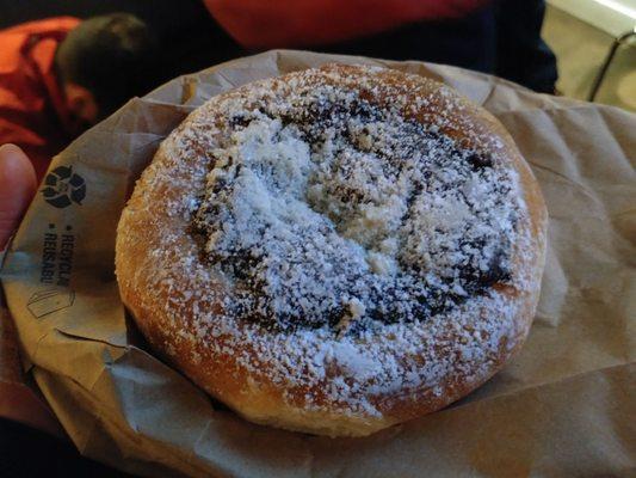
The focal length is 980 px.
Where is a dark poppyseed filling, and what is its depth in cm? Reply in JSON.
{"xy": [350, 216], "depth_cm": 27.2}
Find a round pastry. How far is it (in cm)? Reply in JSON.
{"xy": [334, 247], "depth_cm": 26.3}
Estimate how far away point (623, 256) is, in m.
0.290
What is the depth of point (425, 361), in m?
0.250
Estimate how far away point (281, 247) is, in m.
0.262
